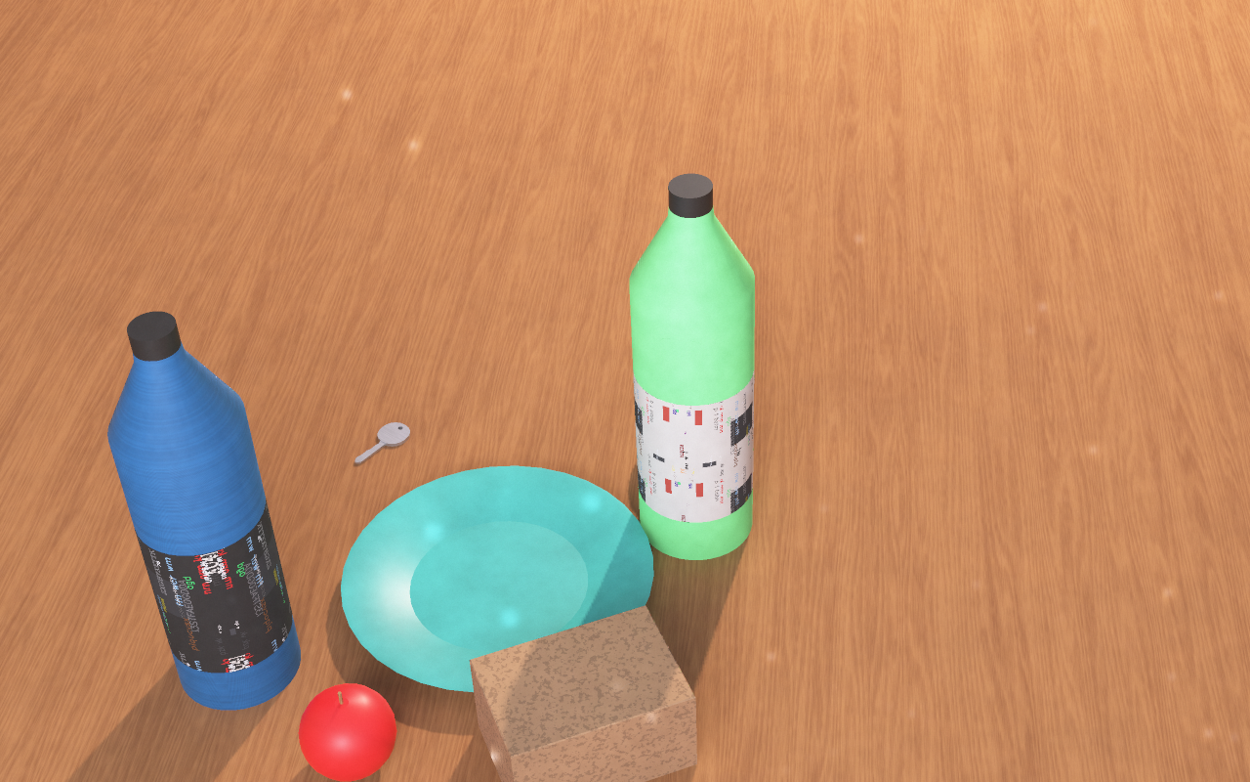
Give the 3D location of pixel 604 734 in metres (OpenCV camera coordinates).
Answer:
(-0.014, 0.222, 1.156)

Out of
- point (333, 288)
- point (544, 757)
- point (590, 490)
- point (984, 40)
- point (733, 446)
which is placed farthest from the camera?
point (984, 40)

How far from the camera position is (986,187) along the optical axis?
173.3cm

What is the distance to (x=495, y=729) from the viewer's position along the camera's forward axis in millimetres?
1168

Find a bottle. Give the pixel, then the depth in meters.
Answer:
(202, 522), 1.150 meters

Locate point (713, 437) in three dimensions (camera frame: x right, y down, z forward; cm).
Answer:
(6.4, 3.3, 128.4)

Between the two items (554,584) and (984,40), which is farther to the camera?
(984,40)

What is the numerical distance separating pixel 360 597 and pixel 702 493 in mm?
265

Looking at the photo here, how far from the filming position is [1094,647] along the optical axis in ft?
4.20

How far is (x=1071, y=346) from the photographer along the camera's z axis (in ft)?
5.06

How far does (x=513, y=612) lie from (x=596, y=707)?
6.90 inches

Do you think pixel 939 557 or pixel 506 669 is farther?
pixel 939 557

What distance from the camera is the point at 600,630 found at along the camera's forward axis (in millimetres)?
1215

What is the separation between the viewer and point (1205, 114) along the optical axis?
1818 millimetres

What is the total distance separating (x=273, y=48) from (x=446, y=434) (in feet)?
2.32

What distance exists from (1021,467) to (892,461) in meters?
0.10

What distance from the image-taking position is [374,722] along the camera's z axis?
46.69 inches

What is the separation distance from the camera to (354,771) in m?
1.19
